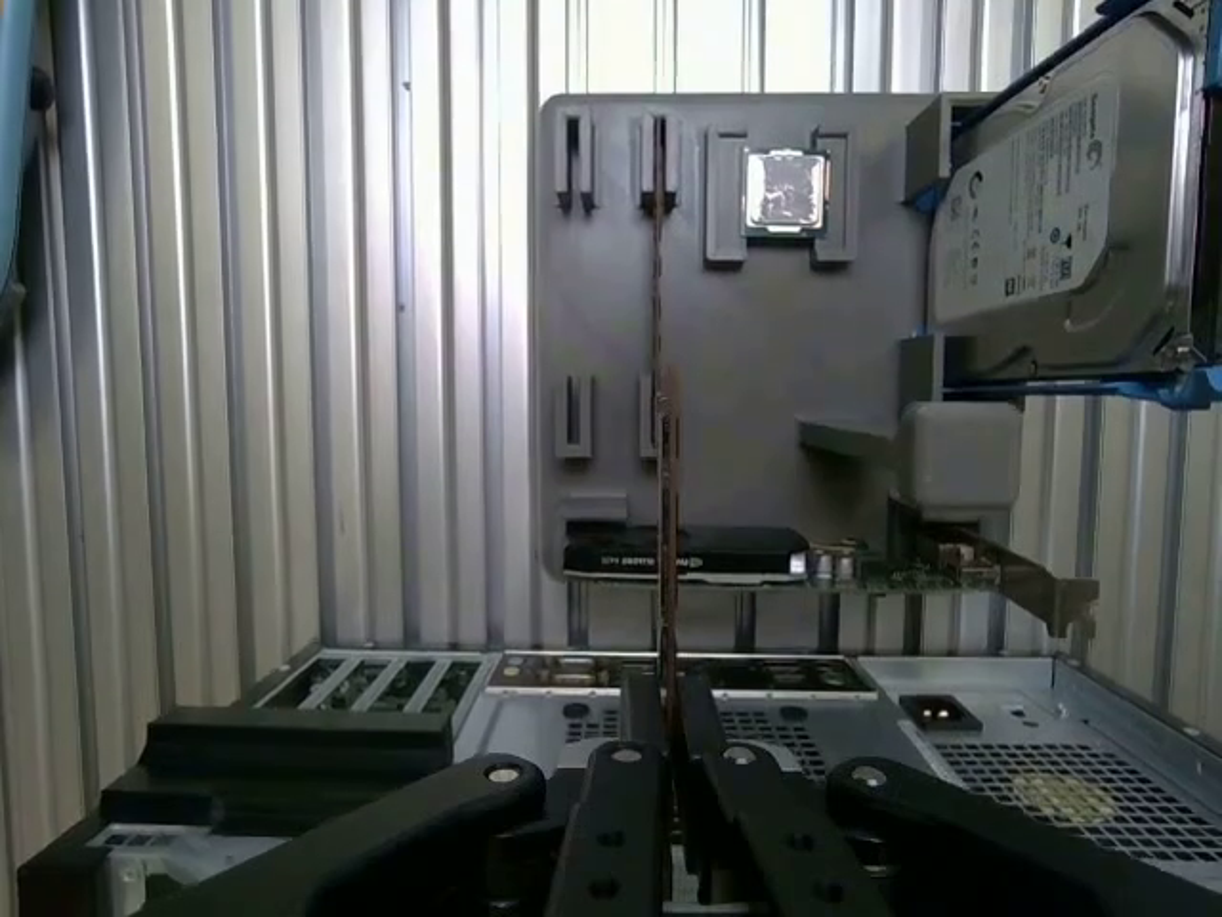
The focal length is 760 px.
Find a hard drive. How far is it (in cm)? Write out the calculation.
Pixel: (1066, 234)
Endpoints: (1066, 57), (1077, 376)
Size in pixels = √((1077 − 1066)² + (376 − 57)²) = 319 px
Physical size ≈ 9.9 cm
Depth = focal length × physical size / size in pixels = 760 × 9.9 / 319 = 23.6 cm
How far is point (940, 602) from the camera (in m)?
0.350
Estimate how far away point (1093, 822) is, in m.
0.235
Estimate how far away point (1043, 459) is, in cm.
34.4
